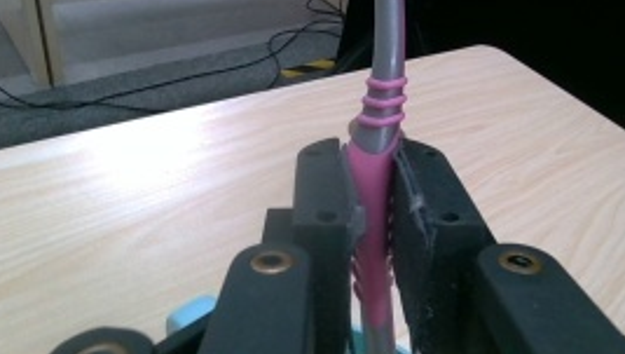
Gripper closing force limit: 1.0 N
Need depth of point (534, 17) from the camera. [m] Digits only.
1.014
Depth estimate for point (569, 33), please. [m] Digits only.
0.952
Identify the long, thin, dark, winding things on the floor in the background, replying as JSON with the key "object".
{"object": "cables"}
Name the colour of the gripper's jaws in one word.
Black
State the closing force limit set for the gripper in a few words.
1.0 N
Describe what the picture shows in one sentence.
A black gripper holds a pink and grey toothbrush upright above a pale wood-grain table, with dark cables on the floor behind.
